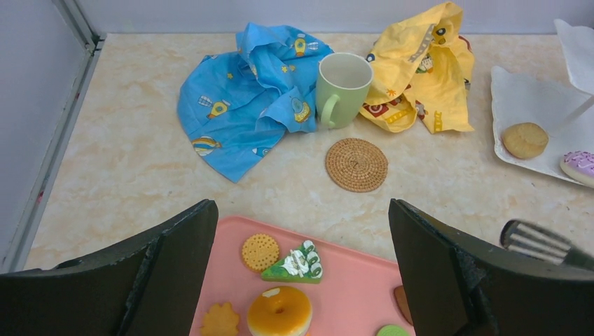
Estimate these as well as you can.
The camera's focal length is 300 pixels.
[request] With pixel rows counted downward from the top edge, which has the larger row number, the orange donut or the pale green mug?
A: the pale green mug
B: the orange donut
[reply] B
[request] Using a depth slice that isolates whichever of the pale green mug and the orange donut is nearer, would the slice contain the orange donut?
A: no
B: yes
[reply] B
[request] If the gripper must move toward the pale green mug, should it shift left or right in this view?
A: right
B: left
[reply] A
[request] Scanning the camera image from right to left, does the pale green mug show up earlier than the gripper?
A: yes
B: no
[reply] A
[request] To stretch a string straight from the camera to one object, which needs the longer string, the orange donut or the pale green mug?
A: the pale green mug
B: the orange donut
[reply] A
